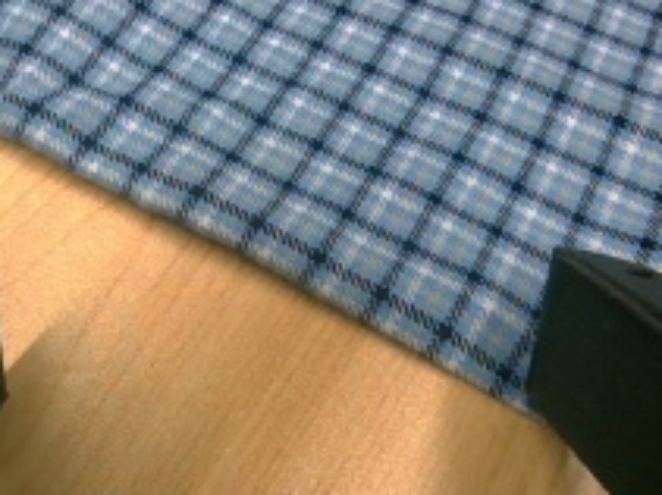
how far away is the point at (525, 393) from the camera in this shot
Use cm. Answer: 11.3cm
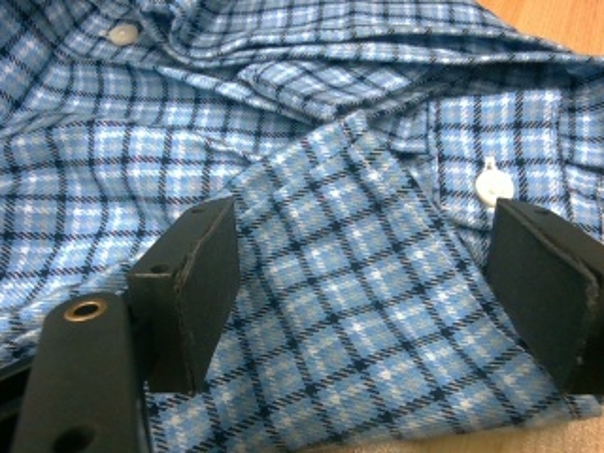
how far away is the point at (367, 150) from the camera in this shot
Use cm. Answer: 12.3cm
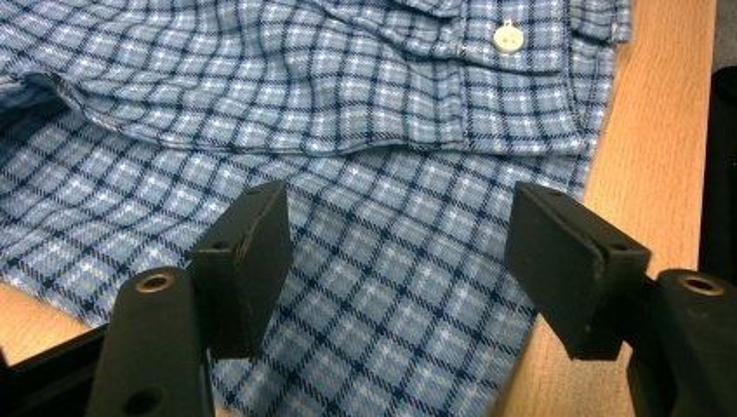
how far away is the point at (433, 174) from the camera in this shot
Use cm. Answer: 11.7cm
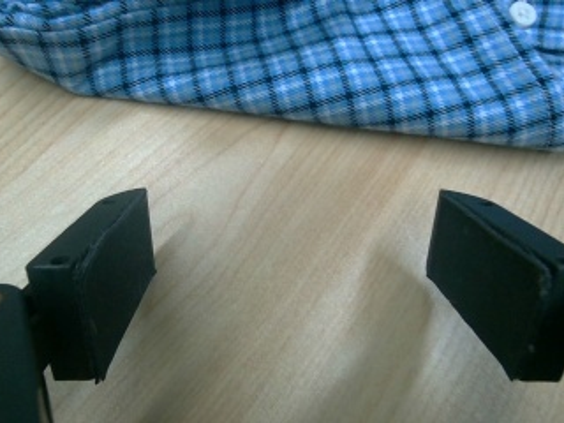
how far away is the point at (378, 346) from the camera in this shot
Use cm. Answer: 12.9cm
